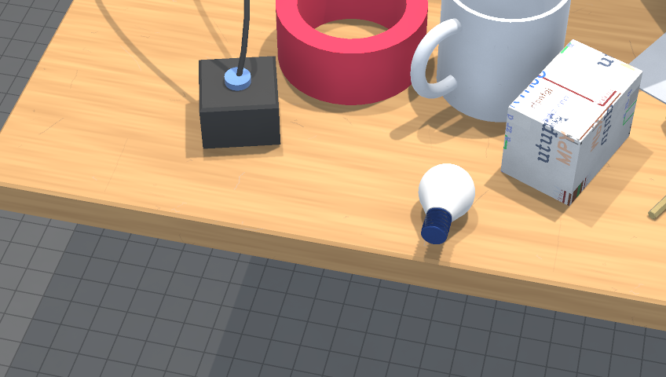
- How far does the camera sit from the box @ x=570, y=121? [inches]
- 35.3 inches
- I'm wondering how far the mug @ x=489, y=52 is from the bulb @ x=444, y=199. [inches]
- 4.3 inches
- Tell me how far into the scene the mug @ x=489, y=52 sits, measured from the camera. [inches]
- 36.9 inches
